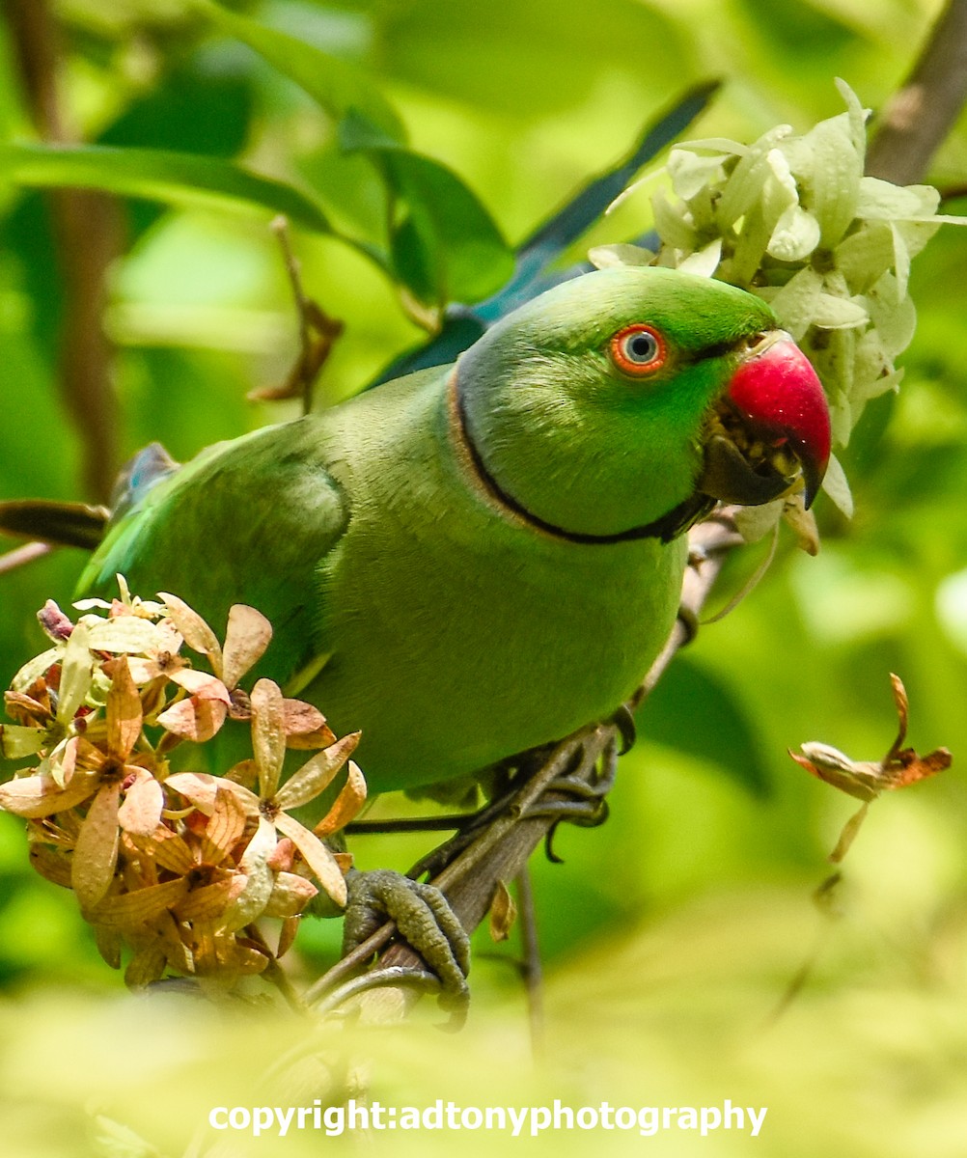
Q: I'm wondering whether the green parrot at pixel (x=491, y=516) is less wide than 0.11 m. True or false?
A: True
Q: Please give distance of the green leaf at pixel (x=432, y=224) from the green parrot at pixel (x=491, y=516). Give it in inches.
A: Roughly 3.3 in
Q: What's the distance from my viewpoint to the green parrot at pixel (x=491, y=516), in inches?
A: Roughly 10.7 in
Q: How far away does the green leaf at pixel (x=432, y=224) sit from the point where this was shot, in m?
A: Roughly 0.338 m
